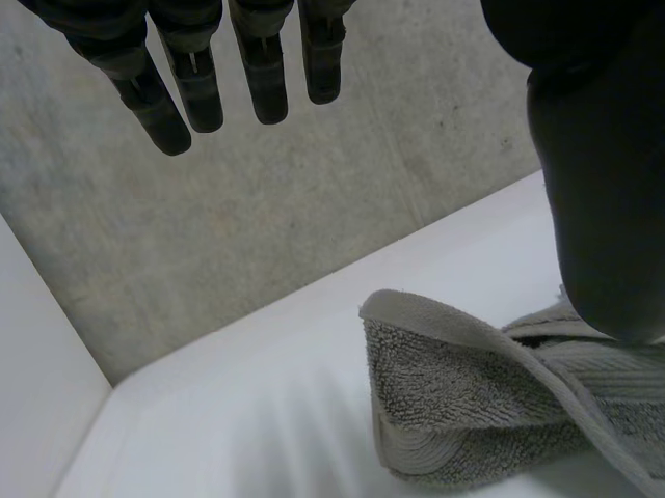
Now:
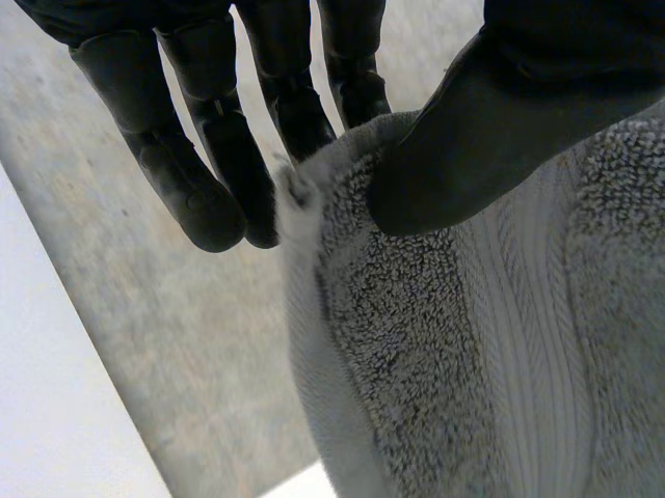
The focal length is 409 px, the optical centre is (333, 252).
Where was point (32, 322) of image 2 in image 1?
out of view
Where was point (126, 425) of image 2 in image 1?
[33, 279]
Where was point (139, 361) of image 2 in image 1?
[46, 218]
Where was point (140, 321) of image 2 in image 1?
[45, 176]
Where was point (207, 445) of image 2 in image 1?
[122, 304]
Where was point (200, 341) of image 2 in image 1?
[113, 203]
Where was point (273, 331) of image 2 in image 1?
[192, 199]
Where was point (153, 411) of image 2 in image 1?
[63, 269]
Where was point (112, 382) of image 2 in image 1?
[16, 237]
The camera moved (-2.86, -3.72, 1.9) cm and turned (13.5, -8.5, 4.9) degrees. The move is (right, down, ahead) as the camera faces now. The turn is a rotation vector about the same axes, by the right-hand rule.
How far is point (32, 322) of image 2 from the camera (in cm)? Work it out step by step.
Match in image 1: out of view, so can't triangulate
Depth by eye ≈ 51.6 cm
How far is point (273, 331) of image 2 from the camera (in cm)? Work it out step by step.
Match in image 1: (192, 199)
Lens distortion: small
Without the rotation = (192, 199) rotated by (-13.5, 8.5, -4.9) degrees = (257, 305)
Parallax in y = 305 - 331 = -26 px
Pixels from centre = 305 - 252 = 53 px
Depth = (focal length × move down - pixels from centre × move ahead) / parallax = (409 × (-3.72) - 53 × 1.9) / (-26) = (-1521.48 - 100.7) / (-26) = -1622.18 / (-26) = 62.4 cm
